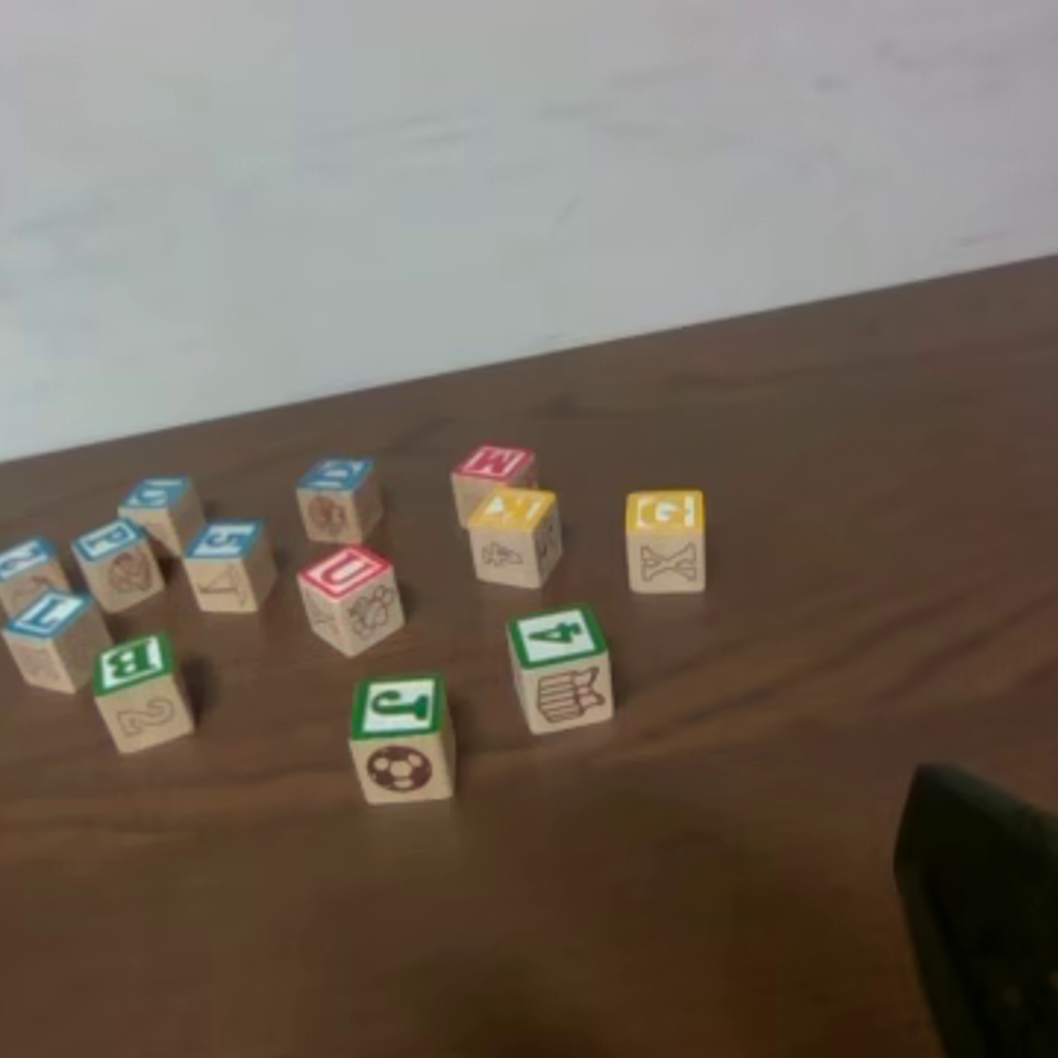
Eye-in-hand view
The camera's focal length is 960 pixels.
**If a scanner swept across the photo starting from its left edge, which would it reach first, the yellow-faced cube located at column 512, row 524 or the blue-lettered cube located at column 57, row 633?
(a) the blue-lettered cube
(b) the yellow-faced cube**
(a) the blue-lettered cube

**If the image is split into two equal columns numbered 0 and 1 from the right, which holds the blue-lettered cube located at column 57, row 633, column 0 or column 1?
(a) column 1
(b) column 0**
(a) column 1

